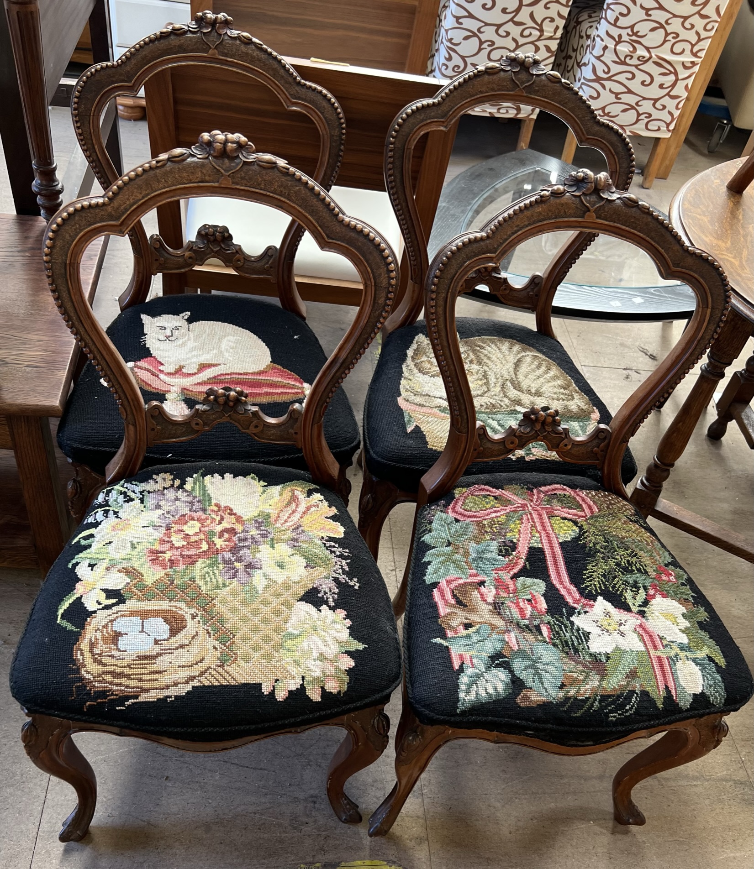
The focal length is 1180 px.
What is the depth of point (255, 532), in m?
1.511
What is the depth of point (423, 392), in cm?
176.7
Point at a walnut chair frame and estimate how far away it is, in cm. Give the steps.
Pixel: (221, 405)
Opposite edges: (200, 749), (226, 134)
Size in pixels = √((226 - 200)² + (749 - 134)²) = 616 px
True size ≈ 74.4 cm
Distance from the camera = focal length · true size / size in pixels = 1180 · 74.4 / 616 = 142.5 cm
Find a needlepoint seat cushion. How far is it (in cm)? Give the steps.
Pixel: (211, 608)
Opposite edges: (26, 626), (386, 590)
Size in pixels = √((386 - 26)² + (626 - 590)²) = 362 px
True size ≈ 43.5 cm
Distance from the camera = focal length · true size / size in pixels = 1180 · 43.5 / 362 = 141.8 cm
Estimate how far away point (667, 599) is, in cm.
151.9
